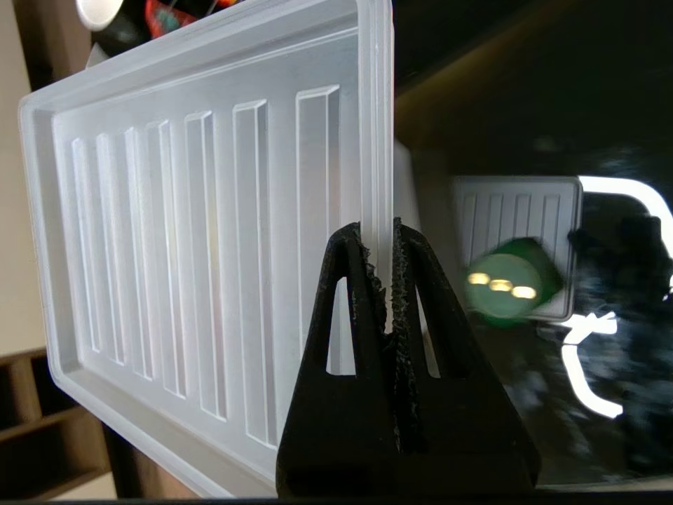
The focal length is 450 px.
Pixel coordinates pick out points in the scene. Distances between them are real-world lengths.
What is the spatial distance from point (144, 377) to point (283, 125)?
0.535 feet

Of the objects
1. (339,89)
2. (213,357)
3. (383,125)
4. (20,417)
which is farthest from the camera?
(20,417)

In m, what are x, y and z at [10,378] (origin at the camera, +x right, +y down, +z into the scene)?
(-0.843, 0.325, 1.142)

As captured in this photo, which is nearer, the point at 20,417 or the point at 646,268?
the point at 646,268

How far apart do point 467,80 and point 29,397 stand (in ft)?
4.237

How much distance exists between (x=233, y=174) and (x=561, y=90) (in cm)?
25.4

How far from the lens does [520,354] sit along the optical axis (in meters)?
0.343

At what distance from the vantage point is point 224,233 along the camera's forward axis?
0.626 ft

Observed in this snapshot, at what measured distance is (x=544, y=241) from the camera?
0.329 meters

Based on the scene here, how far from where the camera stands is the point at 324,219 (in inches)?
6.33

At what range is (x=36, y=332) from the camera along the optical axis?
3.823ft

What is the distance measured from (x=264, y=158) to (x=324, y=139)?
0.093 ft

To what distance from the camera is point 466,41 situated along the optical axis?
348 millimetres

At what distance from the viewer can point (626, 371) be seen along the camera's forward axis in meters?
0.307

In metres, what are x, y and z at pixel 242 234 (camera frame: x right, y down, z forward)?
(-0.039, -0.007, 0.185)

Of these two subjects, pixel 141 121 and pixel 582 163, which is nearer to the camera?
pixel 141 121

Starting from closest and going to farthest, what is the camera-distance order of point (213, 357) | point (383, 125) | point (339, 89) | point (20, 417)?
point (383, 125) → point (339, 89) → point (213, 357) → point (20, 417)

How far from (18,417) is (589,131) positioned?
140.7 centimetres

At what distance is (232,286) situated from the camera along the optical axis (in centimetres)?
19.2

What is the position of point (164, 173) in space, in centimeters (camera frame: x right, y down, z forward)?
(-8.1, -3.7, 21.0)

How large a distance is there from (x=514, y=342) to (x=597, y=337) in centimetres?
5.7

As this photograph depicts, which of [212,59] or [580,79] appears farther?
[580,79]

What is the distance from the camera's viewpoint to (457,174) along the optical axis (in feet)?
1.181
